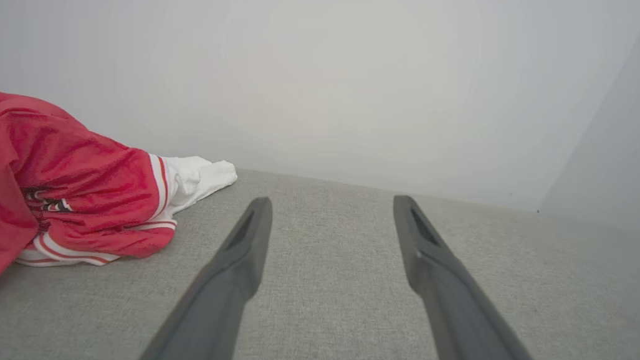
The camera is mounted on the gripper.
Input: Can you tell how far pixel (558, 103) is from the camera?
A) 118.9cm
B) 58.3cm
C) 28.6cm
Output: B)
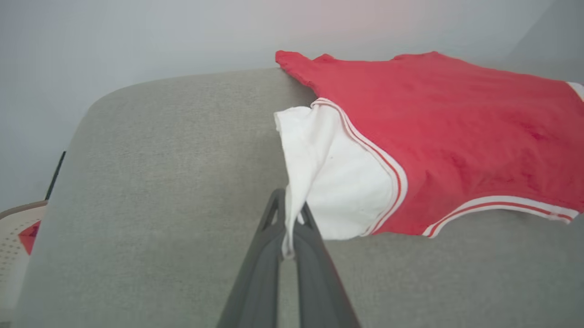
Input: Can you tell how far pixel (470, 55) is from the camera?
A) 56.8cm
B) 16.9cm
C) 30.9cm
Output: A)
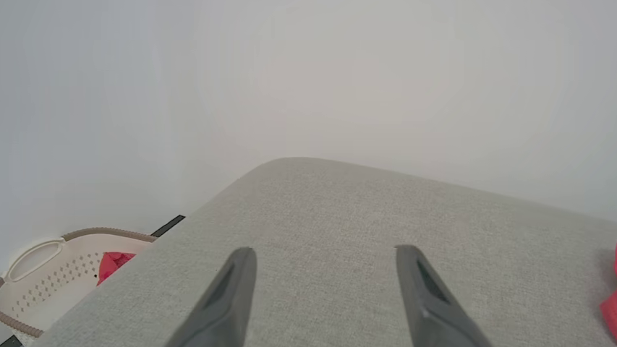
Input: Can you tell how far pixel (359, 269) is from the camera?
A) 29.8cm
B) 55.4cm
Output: A)
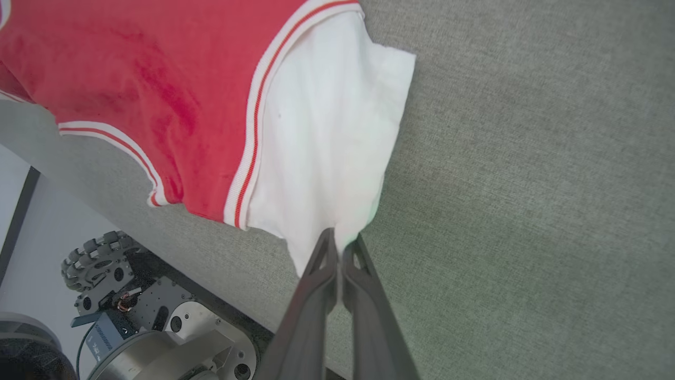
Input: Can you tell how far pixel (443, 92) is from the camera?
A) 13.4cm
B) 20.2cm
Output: A)
